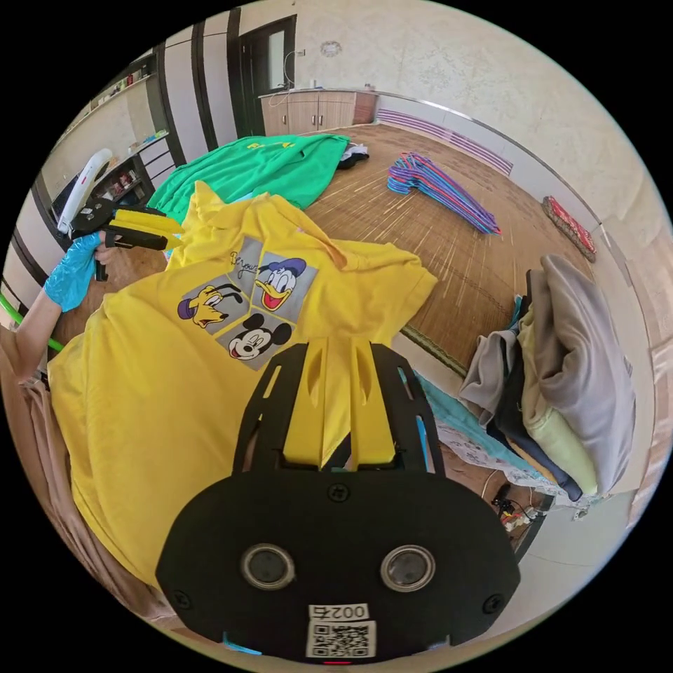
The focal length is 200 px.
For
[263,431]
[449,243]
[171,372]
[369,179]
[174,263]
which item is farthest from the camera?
[369,179]

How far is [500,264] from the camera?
47.3cm

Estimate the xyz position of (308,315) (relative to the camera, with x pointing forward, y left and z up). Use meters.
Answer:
(0.336, 0.052, 0.042)

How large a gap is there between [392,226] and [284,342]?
0.415 meters

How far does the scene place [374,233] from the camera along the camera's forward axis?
44.5 centimetres

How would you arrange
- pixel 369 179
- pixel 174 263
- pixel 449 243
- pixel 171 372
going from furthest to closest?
pixel 369 179 > pixel 449 243 > pixel 174 263 > pixel 171 372

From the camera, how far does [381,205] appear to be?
51.0cm

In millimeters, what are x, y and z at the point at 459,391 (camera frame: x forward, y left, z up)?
(309, -219, -95)

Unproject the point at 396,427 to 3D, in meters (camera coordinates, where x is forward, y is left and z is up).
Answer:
(0.067, -0.022, -0.033)

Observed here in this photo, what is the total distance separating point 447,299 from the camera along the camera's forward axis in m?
0.383

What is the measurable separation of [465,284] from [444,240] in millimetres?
161

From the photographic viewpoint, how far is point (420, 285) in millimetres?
361

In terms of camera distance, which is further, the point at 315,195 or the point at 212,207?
the point at 315,195

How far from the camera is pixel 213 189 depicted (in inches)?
18.87

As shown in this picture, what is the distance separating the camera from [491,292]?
41.5 centimetres

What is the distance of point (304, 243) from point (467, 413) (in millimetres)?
460

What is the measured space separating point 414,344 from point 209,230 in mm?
525

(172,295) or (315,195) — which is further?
(315,195)

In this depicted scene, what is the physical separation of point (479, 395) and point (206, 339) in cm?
48.6

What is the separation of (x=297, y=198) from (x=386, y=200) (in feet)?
0.924

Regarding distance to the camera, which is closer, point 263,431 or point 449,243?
point 263,431

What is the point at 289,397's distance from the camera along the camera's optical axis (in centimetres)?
7.7

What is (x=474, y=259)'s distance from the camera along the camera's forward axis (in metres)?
0.459
